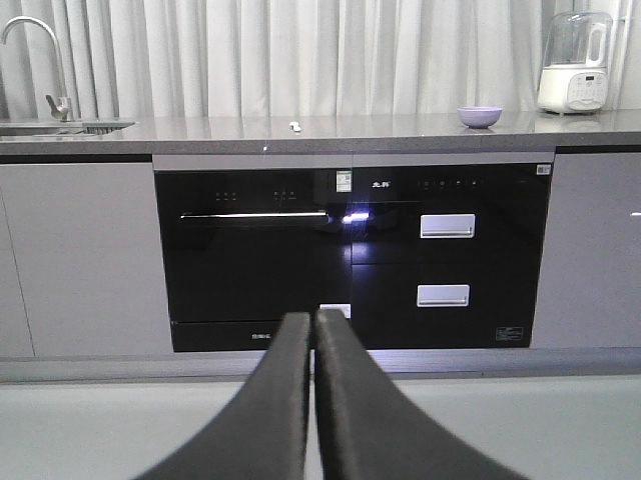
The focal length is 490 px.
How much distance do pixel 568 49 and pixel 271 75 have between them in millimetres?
1128

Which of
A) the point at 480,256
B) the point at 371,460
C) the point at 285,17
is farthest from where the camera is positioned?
the point at 285,17

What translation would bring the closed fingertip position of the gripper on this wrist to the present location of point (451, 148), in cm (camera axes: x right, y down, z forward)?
(40.6, -23.4, 130.6)

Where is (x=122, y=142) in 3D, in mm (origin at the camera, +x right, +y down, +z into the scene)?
(-541, -222, 1434)

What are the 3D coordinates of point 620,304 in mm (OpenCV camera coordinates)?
(989, 273, 1590)

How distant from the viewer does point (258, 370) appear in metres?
0.087

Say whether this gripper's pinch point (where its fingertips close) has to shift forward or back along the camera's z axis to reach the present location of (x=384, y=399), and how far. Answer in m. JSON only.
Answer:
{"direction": "back", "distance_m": 0.041}

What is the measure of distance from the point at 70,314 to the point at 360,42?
1.438 metres

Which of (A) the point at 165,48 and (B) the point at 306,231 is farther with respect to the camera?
(A) the point at 165,48

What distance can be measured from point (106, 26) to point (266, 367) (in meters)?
2.180

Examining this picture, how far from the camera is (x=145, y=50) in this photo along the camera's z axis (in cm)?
200.2

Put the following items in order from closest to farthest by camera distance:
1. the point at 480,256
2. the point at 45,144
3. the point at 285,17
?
the point at 45,144 < the point at 480,256 < the point at 285,17

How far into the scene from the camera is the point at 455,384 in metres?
1.637

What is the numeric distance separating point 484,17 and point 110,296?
1703 mm

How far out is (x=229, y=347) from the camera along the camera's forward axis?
1.646m

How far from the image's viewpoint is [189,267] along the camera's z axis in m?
1.548

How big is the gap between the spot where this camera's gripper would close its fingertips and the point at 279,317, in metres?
1.519

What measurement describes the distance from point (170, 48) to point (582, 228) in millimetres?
1637

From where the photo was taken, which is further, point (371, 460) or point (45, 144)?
point (45, 144)

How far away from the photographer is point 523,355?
1658mm

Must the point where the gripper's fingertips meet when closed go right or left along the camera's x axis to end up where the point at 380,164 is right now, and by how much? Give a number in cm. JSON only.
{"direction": "right", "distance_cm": 20.6}

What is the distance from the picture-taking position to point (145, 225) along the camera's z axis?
1.502 meters

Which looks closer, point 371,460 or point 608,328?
point 371,460

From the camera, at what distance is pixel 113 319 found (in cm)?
160.6

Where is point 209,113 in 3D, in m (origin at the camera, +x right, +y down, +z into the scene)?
(-0.411, -0.435, 2.032)

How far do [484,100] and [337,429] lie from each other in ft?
6.967

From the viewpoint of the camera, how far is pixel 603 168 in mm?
1451
